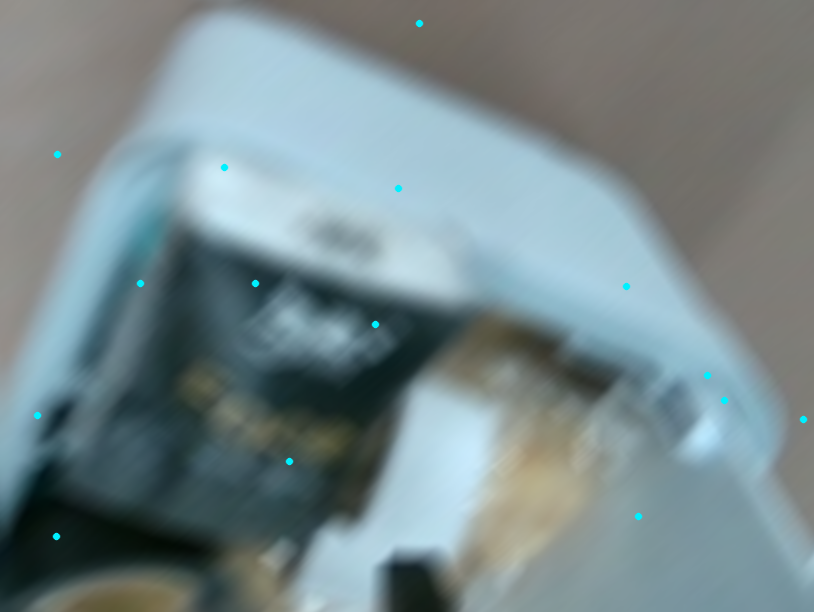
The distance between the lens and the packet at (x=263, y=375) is 206 mm.
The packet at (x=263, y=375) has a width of 58 mm.
